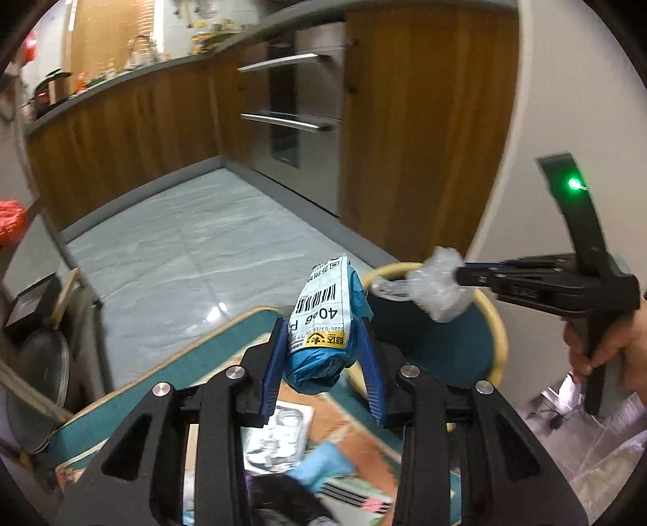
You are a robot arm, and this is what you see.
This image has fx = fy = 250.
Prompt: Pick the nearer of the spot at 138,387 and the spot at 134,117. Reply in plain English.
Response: Between the spot at 138,387 and the spot at 134,117, the one that comes first in depth is the spot at 138,387.

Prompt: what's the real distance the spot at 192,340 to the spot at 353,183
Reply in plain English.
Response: The real-world distance between the spot at 192,340 and the spot at 353,183 is approximately 61 centimetres.

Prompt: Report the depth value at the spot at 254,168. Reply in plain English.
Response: Along the camera's viewing axis, the spot at 254,168 is 111 centimetres out.

